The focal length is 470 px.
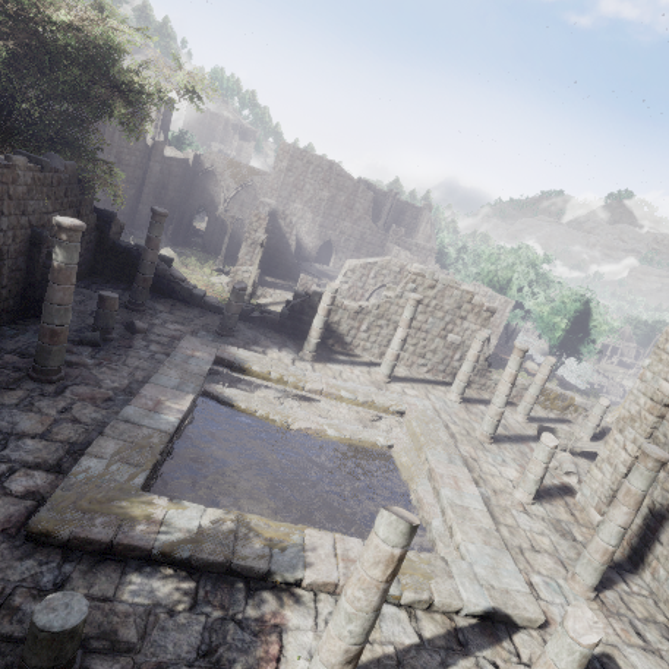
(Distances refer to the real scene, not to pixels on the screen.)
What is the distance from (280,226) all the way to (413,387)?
84.4ft

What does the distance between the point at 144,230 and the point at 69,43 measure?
33.9 metres

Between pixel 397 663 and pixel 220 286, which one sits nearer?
pixel 397 663

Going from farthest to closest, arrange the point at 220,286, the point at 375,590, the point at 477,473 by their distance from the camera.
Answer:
the point at 220,286 → the point at 477,473 → the point at 375,590

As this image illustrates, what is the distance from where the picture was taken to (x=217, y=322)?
2057 centimetres

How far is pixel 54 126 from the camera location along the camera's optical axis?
52.9 ft

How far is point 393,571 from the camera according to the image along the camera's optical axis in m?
5.68

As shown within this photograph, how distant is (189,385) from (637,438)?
1327 centimetres

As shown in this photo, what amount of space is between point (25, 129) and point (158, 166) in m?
30.5

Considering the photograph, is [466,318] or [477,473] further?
[466,318]

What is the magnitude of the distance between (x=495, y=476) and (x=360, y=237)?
4069 cm

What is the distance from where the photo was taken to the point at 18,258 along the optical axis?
1437cm

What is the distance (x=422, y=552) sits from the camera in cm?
995

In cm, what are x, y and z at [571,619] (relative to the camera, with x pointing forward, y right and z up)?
(667, 353, -422)

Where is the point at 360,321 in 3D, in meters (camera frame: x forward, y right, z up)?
(22.12, 1.35, 0.64)

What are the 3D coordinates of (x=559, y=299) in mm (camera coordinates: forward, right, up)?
(38144, 19271, 3000)

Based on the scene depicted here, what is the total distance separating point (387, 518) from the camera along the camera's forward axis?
5.57 metres

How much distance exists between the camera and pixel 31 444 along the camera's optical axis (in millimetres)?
9956

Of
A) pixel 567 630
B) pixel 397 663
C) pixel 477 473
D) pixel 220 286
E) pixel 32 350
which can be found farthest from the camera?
pixel 220 286

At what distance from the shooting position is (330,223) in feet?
170

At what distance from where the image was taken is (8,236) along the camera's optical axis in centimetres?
1354

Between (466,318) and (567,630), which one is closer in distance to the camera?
(567,630)

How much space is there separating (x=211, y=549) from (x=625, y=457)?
12273 millimetres
